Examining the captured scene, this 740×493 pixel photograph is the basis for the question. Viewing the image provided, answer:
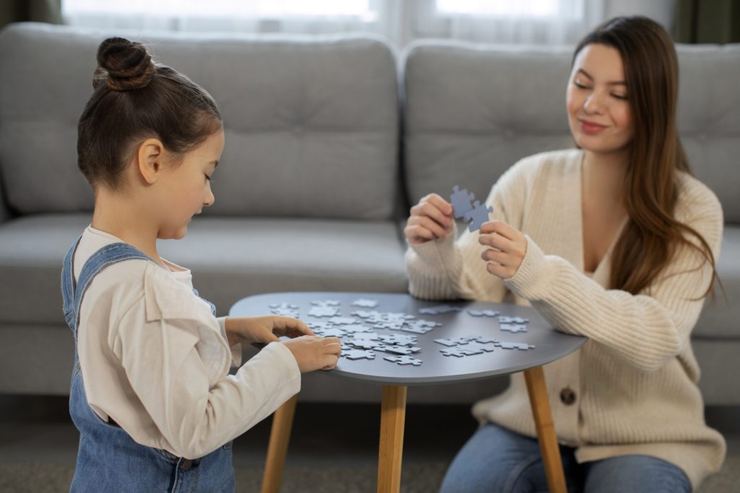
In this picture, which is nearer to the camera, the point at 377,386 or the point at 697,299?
the point at 697,299

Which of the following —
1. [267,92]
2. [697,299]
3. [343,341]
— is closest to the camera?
[343,341]

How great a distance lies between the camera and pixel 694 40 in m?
3.27

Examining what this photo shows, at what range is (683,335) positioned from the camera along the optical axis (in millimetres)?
1541

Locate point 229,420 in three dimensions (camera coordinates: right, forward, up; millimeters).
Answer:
(-182, 1026, -225)

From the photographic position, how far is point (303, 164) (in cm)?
266

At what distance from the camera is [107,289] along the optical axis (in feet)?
3.33

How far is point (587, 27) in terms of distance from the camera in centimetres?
338

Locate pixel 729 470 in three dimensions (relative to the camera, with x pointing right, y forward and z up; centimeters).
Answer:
(96, 213, -60)

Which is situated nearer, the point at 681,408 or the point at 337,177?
the point at 681,408

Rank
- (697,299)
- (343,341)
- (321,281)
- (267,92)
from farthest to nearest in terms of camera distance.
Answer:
(267,92) → (321,281) → (697,299) → (343,341)

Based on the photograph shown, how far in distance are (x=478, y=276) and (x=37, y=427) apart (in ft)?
4.56

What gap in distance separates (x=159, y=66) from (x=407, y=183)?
5.80 feet

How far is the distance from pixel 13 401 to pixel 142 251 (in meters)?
1.68

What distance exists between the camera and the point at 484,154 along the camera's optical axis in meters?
2.68

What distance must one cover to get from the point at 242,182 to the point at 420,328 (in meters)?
1.38

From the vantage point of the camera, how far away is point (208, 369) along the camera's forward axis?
108 cm

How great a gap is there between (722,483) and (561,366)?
705 mm

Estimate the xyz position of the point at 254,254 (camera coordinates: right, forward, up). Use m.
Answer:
(-0.31, 2.14, -0.02)

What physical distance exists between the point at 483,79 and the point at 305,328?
5.38ft

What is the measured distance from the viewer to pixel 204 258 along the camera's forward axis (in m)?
2.09

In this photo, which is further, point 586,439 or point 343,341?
point 586,439

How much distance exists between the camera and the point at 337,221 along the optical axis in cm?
269
